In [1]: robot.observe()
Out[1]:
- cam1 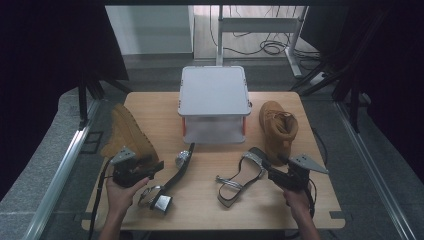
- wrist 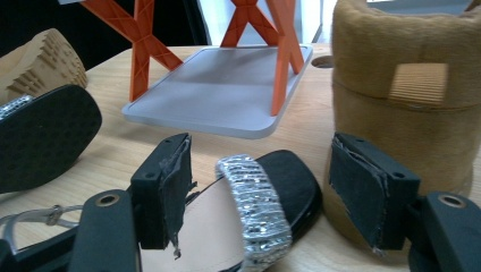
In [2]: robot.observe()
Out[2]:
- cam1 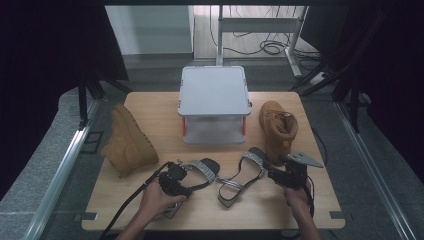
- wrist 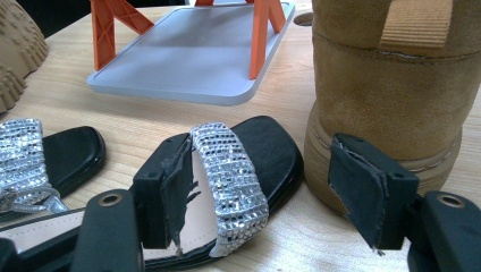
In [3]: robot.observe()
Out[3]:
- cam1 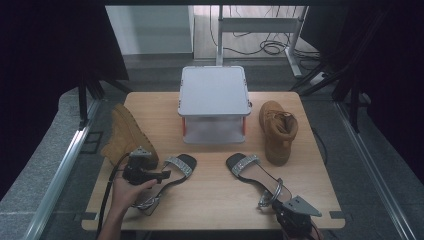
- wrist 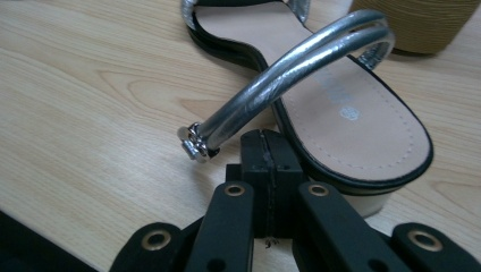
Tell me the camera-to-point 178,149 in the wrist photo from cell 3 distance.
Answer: 5.7 in
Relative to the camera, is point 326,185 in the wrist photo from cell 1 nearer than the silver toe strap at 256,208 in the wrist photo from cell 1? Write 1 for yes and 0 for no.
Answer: 0
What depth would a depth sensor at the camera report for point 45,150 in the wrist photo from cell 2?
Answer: 9.4 in
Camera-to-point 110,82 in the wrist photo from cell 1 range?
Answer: 19.9 in
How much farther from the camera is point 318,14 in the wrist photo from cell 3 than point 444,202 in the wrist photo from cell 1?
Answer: 6.6 in
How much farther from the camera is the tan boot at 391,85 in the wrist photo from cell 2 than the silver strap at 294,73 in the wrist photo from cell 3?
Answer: 1.3 in
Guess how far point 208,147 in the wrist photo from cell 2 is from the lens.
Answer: 6.2 in
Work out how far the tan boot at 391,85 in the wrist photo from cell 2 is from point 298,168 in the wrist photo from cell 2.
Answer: 3.4 in
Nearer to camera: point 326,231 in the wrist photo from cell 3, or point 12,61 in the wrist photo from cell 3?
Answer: Point 326,231 in the wrist photo from cell 3
